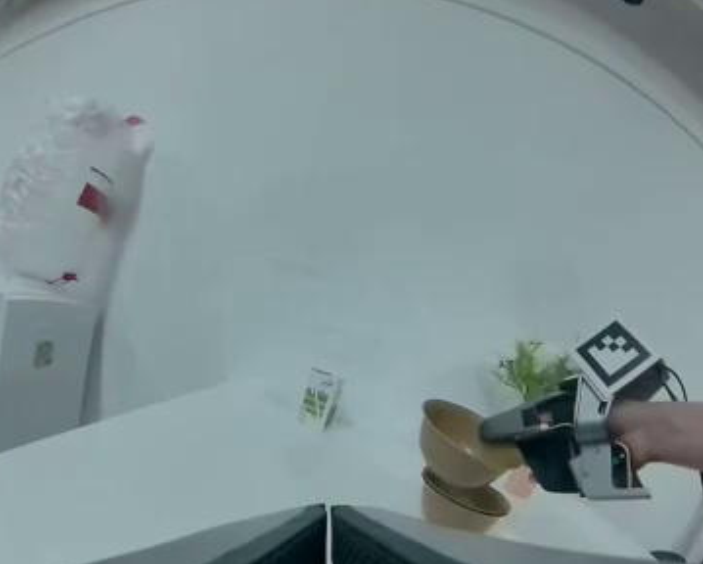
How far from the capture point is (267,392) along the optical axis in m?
0.620

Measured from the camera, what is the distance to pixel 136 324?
2.154 ft

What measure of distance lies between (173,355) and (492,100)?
109.9 cm

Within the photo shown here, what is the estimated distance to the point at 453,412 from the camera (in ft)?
1.033

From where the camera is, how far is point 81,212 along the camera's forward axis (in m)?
0.588

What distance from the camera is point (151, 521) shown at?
0.489 feet

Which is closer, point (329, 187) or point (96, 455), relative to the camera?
point (96, 455)

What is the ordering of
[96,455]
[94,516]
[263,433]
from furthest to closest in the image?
[263,433] → [96,455] → [94,516]

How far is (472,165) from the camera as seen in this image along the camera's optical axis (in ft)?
2.435

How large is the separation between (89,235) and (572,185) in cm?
129.7

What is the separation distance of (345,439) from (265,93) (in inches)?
36.11

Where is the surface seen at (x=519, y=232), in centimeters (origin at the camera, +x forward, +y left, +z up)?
(70.7, -41.4, 13.7)

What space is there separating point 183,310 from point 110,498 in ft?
1.851

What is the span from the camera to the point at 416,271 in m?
0.682

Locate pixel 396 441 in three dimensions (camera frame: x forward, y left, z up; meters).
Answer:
(0.577, -0.104, -0.342)

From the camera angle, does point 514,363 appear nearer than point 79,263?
Yes

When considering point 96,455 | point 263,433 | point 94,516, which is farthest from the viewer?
point 263,433

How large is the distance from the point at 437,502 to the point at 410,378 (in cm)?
36.8

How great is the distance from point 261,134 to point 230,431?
0.731 meters

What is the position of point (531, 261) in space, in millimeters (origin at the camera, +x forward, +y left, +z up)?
(692, -441, 66)

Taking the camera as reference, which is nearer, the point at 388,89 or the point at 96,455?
the point at 96,455

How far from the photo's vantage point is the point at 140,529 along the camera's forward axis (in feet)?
0.444

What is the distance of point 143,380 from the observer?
0.625m
